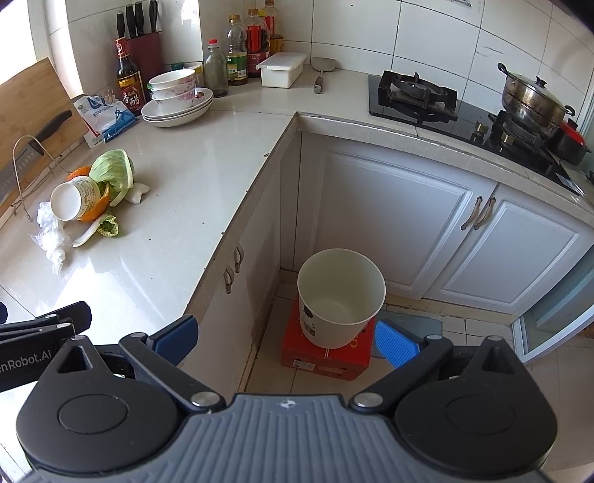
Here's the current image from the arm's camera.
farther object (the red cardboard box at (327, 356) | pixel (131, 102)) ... the red cardboard box at (327, 356)
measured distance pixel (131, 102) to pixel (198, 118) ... 0.236 metres
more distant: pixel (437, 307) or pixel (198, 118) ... pixel (437, 307)
